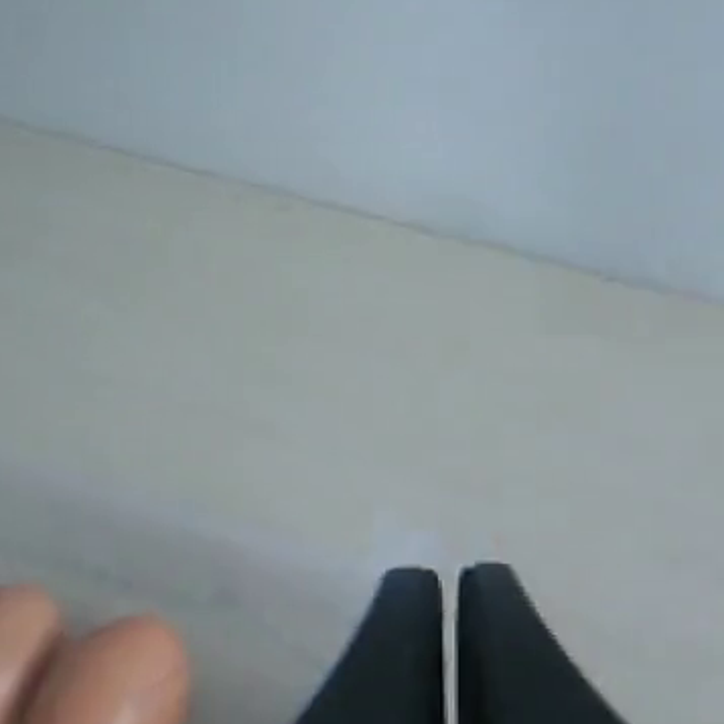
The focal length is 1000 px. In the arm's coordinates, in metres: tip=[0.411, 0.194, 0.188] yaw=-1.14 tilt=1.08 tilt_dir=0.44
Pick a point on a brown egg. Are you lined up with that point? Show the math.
Brown egg: at (106, 714)
Spot straight below the gripper: below the picture
Gap right in the picture ~ -0.093 m
Gap up in the picture ~ 0.061 m
Picture right, in the arm's axes = (cos(yaw), sin(yaw)) = (cos(-1.14), sin(-1.14)) = (0.418, -0.909)
Picture up, in the arm's axes = (-sin(yaw), cos(yaw)) = (0.909, 0.418)
Move = gap right * picture right + gap up * picture up = -0.093 * (0.418, -0.909) + 0.061 * (0.909, 0.418) = (0.017, 0.110) m
Goal = tip + move = (0.411, 0.194) + (0.017, 0.110) = (0.428, 0.304) m
Length of the move = sqrt(0.017**2 + 0.110**2) = 0.111 m
Lined up (within 0.02 m)? 0.111 >= 0.02, so no
